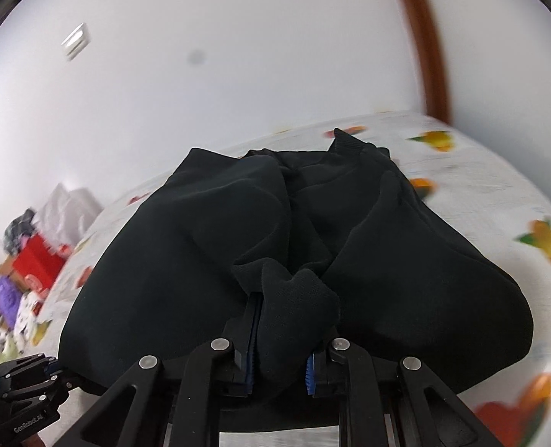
Would you say the spot at 480,264 sits under 5cm away from the camera? Answer: No
Would you say the spot at 477,290 sits under 4.7cm away from the camera? Answer: No
Would you say the spot at 435,139 sits under 52cm away from the camera? Answer: Yes
Would you say the spot at 76,260 sits under 20cm away from the camera? Answer: No
Would you say the spot at 464,279 sits under 4.8cm away from the camera? Answer: No
Would you say the spot at 128,149 sits under 70cm away from the camera? Answer: Yes
